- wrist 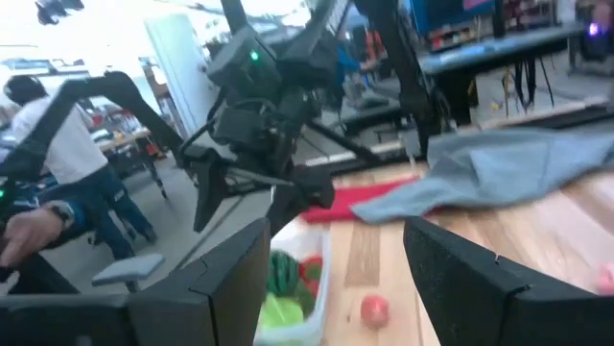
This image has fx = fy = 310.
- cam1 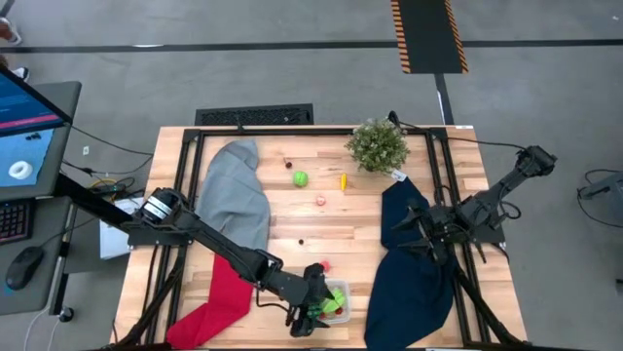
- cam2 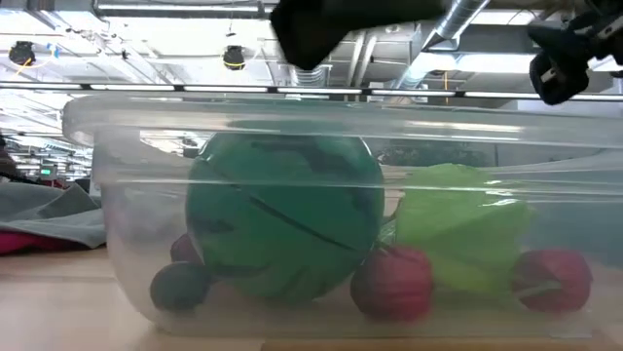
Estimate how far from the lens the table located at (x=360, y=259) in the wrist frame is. about 0.442 meters
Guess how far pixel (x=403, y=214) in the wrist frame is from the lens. about 0.502 meters
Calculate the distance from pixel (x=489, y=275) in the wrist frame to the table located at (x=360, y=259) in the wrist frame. about 0.392 meters
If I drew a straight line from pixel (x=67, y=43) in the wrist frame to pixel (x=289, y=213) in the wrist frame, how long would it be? about 4.417 meters
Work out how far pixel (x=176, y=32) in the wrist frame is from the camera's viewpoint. about 3.911 meters
